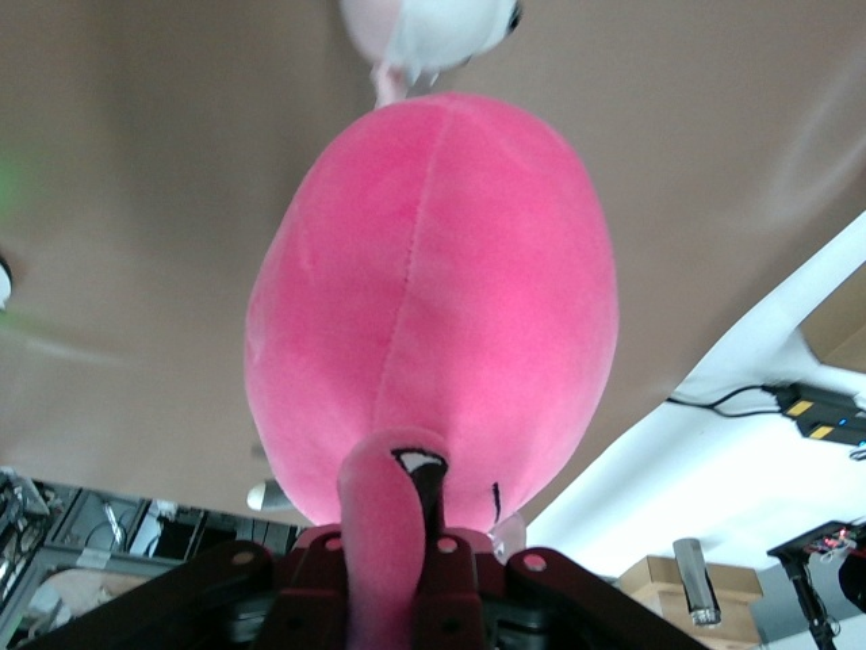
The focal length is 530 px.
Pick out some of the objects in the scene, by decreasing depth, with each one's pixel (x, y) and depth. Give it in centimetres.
- cardboard box: [655, 582], 123.5 cm
- metal cylinder: [704, 607], 111.5 cm

